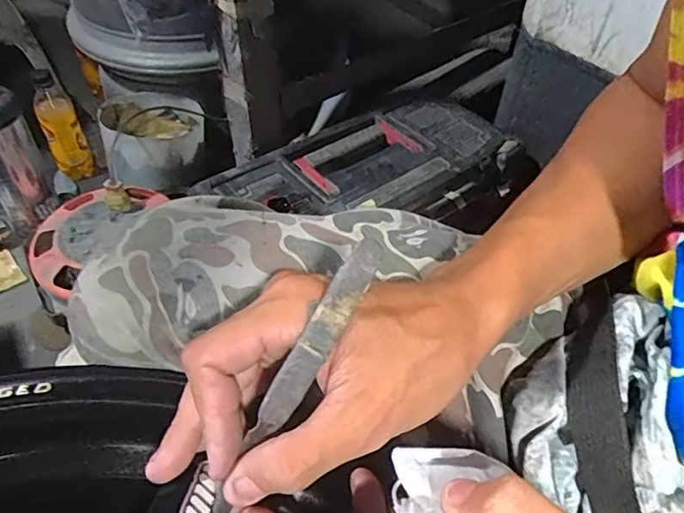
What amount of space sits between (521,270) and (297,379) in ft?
0.384

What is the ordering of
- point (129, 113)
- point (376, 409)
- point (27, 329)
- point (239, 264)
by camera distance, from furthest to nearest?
point (129, 113) → point (27, 329) → point (239, 264) → point (376, 409)

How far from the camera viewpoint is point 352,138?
0.686 metres

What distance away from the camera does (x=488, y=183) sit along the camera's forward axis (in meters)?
0.687

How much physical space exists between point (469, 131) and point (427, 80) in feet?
0.846

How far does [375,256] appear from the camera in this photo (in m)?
0.210

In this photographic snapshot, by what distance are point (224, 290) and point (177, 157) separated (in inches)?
21.95

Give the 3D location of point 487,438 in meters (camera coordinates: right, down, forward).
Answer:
(0.077, 0.096, 0.286)

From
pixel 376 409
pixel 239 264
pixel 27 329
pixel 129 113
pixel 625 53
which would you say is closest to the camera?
pixel 376 409

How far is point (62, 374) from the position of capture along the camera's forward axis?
0.268 meters

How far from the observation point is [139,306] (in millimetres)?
257

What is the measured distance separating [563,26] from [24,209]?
72.1cm

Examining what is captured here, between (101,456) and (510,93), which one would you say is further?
(510,93)

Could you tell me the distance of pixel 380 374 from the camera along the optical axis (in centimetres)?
21.4

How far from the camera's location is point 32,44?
0.847 m

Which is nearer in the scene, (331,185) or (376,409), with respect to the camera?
(376,409)

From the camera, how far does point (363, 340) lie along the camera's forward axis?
216 mm

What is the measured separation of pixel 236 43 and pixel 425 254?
41.0 cm

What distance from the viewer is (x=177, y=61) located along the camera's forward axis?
761 mm

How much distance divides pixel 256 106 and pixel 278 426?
51.5cm

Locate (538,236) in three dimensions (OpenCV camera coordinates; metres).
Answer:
(0.095, -0.010, 0.265)

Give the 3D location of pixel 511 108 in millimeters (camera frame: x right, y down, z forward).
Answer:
(229, -200, 732)

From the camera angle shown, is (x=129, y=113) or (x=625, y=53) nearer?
(x=625, y=53)
